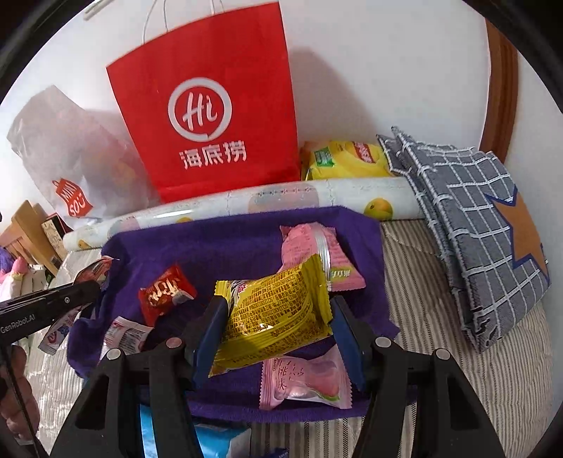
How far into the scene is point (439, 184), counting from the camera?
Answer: 18.8 cm from the camera.
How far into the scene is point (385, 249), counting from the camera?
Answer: 24.0 cm from the camera.
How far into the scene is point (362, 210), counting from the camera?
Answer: 24.4 cm from the camera.
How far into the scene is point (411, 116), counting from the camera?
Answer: 30.0 cm from the camera.
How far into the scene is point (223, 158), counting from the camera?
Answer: 26.0 cm from the camera.
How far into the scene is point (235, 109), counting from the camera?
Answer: 21.0 cm from the camera.
